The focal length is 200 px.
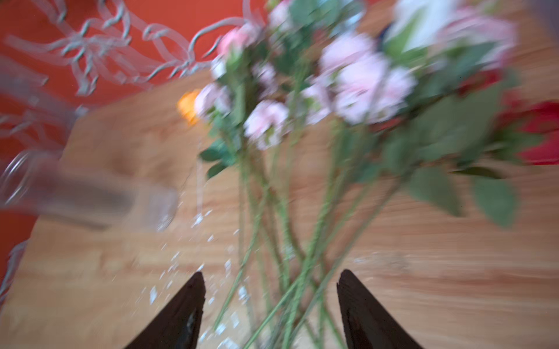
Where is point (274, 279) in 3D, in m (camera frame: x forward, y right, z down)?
(0.278, 0.003, 0.148)

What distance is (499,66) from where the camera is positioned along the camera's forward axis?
0.215m

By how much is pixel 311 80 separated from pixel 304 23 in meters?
0.083

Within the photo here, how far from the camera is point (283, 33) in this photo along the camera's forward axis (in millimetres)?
367

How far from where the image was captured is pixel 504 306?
0.195 metres

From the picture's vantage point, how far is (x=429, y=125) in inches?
8.49

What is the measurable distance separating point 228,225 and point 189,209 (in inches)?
3.73

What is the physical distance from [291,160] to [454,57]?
8.98 inches

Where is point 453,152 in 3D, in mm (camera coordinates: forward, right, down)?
(197, 183, -15)

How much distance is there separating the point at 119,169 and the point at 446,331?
0.649 m

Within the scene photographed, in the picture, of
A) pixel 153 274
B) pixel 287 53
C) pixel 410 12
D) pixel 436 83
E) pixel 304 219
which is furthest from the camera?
pixel 153 274

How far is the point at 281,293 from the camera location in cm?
26.9

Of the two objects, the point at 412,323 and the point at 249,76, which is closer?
the point at 412,323

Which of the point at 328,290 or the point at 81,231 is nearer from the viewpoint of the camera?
the point at 328,290

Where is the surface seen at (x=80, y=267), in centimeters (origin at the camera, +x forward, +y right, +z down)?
(42.4, -41.7, 20.1)

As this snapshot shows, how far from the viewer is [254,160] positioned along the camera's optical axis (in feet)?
1.172

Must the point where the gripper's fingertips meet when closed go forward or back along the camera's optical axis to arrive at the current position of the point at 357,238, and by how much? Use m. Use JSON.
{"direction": "forward", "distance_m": 0.165}

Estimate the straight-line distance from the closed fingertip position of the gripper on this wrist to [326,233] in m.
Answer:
0.199

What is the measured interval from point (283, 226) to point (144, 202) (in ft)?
0.860

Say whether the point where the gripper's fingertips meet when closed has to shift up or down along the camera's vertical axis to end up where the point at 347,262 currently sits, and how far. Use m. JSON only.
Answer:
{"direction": "down", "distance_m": 0.063}

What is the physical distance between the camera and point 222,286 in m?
0.301

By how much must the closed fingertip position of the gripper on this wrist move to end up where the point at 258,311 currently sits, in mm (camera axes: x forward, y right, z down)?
(177, -18, 135)

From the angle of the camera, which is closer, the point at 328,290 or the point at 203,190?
the point at 328,290

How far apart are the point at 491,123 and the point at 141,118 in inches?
25.99

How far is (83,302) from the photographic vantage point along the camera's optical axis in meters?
0.387

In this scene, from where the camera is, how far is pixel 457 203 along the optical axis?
0.594 feet

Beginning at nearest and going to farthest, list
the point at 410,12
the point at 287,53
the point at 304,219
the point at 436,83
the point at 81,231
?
the point at 410,12
the point at 436,83
the point at 304,219
the point at 287,53
the point at 81,231
